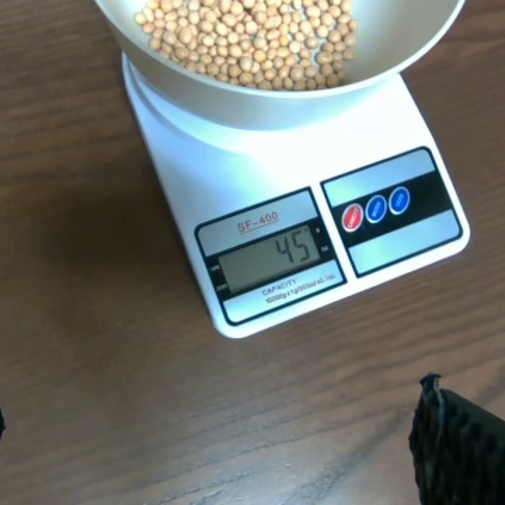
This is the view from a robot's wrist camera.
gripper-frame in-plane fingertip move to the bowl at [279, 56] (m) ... right by 0.04 / up by 0.06
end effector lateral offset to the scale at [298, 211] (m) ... right by 0.05
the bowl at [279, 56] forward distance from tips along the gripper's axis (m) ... 0.19
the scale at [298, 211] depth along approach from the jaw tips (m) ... 0.16
